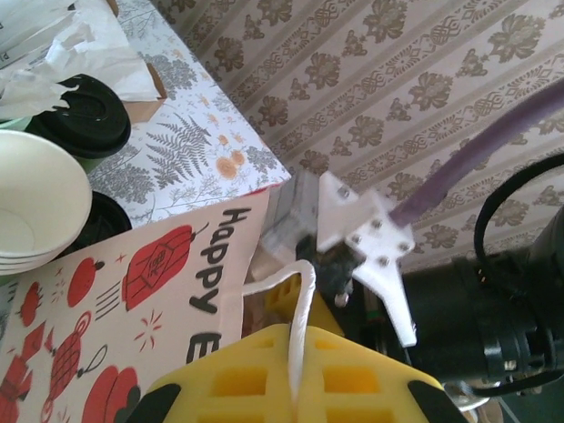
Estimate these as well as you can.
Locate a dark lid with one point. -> (x=115, y=223)
